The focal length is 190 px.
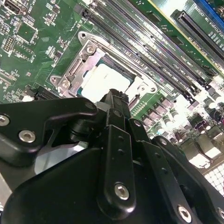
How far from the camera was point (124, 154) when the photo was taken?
0.082 m

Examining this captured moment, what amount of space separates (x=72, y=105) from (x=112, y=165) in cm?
4.4

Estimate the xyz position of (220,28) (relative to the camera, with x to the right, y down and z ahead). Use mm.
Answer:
(102, -79, 177)

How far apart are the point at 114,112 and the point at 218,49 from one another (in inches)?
5.15

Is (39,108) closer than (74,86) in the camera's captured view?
Yes

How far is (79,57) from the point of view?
0.593 feet

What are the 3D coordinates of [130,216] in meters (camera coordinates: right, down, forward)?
(0.006, 0.036, 0.063)

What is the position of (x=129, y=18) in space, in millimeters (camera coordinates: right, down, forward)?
(15, -85, 168)

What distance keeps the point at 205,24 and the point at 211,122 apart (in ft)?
0.390

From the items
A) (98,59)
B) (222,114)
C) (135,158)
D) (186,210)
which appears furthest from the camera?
(222,114)

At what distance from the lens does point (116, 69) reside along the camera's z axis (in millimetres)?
191

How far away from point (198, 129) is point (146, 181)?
18.0cm

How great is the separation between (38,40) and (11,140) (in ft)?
0.470

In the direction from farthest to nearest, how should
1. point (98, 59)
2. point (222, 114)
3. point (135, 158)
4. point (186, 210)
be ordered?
point (222, 114) > point (98, 59) > point (135, 158) > point (186, 210)

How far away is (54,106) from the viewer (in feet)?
0.303

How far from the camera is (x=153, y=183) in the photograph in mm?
78

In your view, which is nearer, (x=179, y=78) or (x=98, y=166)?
(x=98, y=166)

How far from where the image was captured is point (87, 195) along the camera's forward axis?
6.3 centimetres

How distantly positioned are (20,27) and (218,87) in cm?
21.6

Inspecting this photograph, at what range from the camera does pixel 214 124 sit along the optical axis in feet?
0.786

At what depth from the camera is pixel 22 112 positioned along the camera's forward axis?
3.05 inches

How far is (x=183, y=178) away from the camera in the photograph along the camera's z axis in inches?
3.89

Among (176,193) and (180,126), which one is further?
(180,126)
